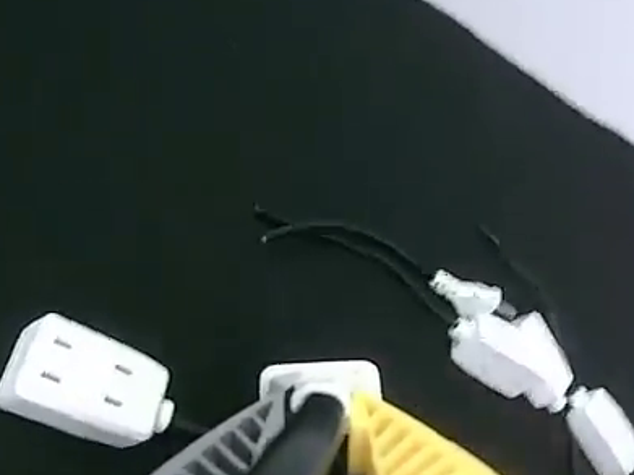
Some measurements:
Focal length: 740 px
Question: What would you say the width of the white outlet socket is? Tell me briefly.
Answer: Around 1.4 inches across.

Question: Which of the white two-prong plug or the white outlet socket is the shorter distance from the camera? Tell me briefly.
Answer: Closer: the white two-prong plug

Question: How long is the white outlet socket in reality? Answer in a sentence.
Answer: I'd guess 2.3 inches.

